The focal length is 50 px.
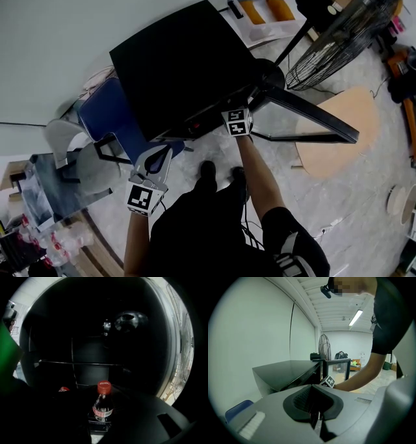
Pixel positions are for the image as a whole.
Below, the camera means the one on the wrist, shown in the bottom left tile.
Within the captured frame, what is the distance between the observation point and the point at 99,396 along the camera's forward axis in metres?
0.093

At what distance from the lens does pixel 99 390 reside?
9.6 centimetres

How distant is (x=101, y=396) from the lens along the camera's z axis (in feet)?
0.307

